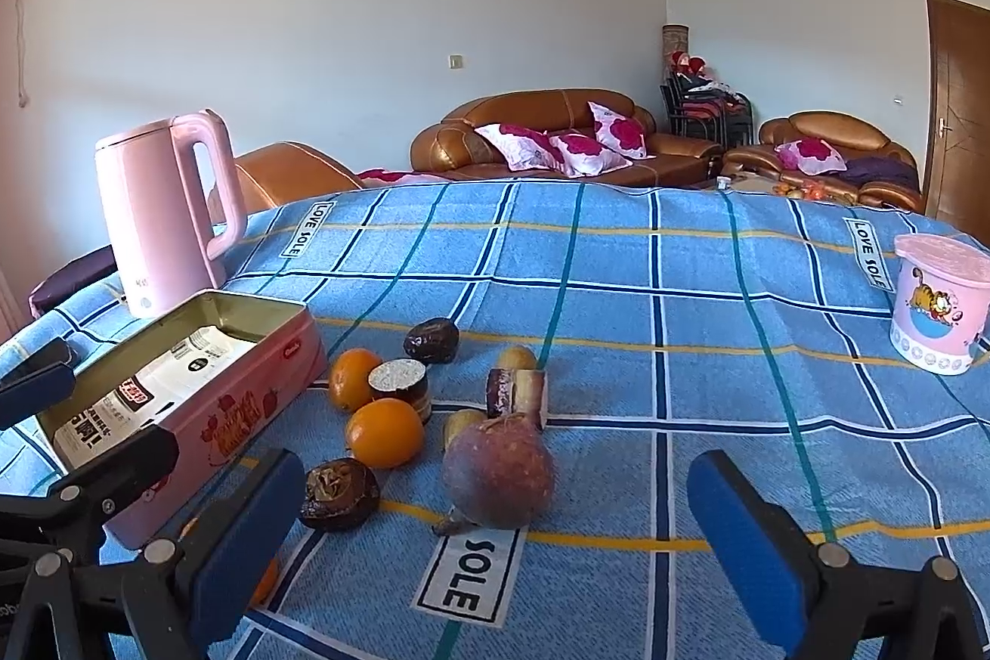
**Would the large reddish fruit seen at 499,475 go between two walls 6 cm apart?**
Yes

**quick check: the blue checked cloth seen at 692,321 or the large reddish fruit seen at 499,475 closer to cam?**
The large reddish fruit

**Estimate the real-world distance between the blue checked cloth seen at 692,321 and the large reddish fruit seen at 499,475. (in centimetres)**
~22 cm

